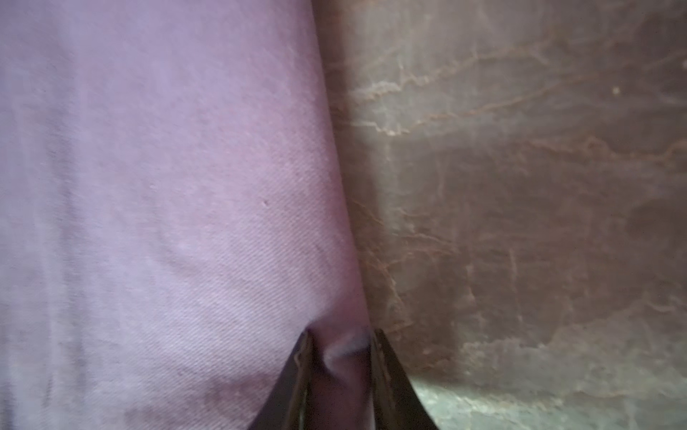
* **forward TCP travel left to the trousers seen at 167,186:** 2 cm.
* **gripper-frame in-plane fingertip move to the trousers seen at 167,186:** Left: 7 cm; up: 5 cm.
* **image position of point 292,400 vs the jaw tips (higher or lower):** Lower.
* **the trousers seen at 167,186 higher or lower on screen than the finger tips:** Higher.
